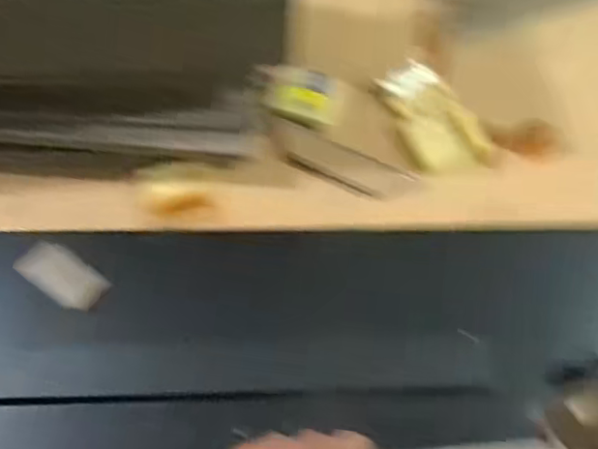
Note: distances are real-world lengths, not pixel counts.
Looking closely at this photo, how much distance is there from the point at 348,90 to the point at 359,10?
0.359ft

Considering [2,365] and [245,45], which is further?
[2,365]

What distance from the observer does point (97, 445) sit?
34.53 inches

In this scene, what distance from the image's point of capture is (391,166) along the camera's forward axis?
2.338 ft

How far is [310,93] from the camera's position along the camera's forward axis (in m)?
0.723

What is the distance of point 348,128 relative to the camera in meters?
0.723

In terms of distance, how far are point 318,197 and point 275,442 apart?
1.308 ft

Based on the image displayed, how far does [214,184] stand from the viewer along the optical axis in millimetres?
691

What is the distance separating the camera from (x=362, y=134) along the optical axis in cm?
72.1

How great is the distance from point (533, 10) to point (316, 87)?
0.430m

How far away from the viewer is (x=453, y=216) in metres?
0.696

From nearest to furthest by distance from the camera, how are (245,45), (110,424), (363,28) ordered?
1. (245,45)
2. (363,28)
3. (110,424)

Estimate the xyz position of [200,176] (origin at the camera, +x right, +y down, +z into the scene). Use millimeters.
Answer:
(-111, -54, 684)

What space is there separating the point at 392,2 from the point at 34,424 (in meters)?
0.731

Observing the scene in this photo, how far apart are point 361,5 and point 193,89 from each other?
25.0 centimetres

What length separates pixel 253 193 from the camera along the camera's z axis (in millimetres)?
705

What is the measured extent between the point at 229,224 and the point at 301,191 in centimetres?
9.2

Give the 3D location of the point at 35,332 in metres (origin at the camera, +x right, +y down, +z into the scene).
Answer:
(-0.349, 0.143, 0.802)

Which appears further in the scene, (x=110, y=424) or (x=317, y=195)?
(x=110, y=424)

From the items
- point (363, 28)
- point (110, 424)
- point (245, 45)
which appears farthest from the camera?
point (110, 424)

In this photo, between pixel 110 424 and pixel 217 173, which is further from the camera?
pixel 110 424

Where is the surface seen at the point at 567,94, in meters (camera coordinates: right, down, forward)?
(0.403, -0.195, 0.911)

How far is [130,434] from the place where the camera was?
0.905 metres
